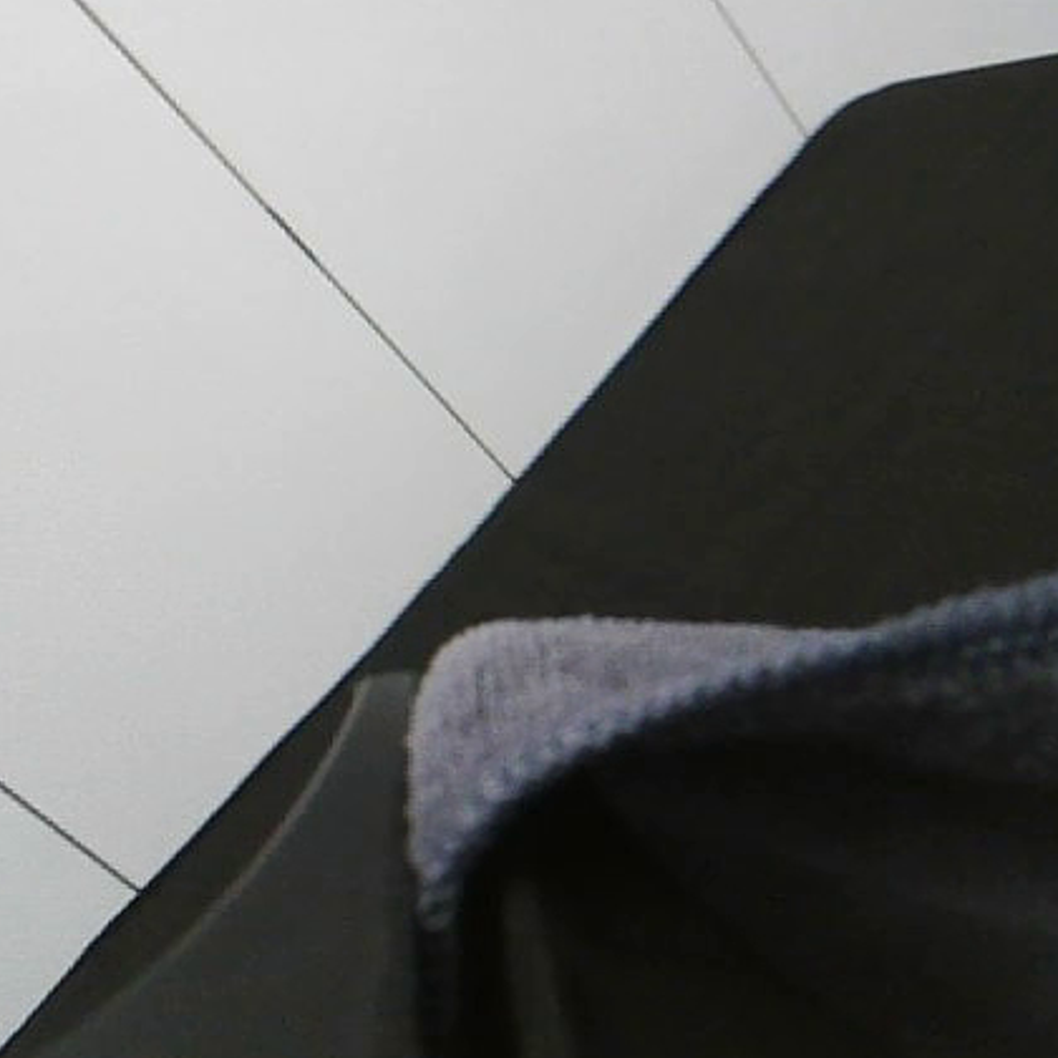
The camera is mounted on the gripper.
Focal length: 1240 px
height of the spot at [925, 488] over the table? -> Measured up from the table, the spot at [925, 488] is at 0 mm.
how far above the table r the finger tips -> The tool tip's height over the table is 348 mm.
